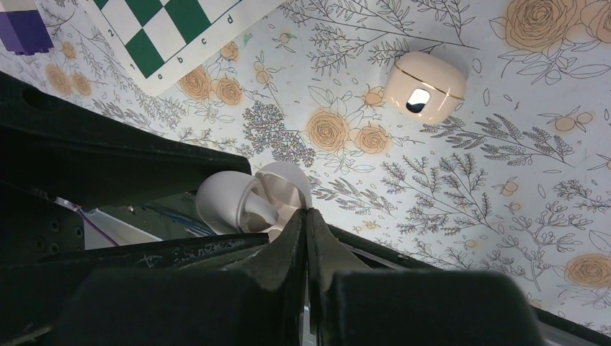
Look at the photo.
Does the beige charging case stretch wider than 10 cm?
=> No.
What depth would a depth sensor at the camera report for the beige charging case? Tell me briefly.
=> Roughly 21.9 cm from the viewpoint.
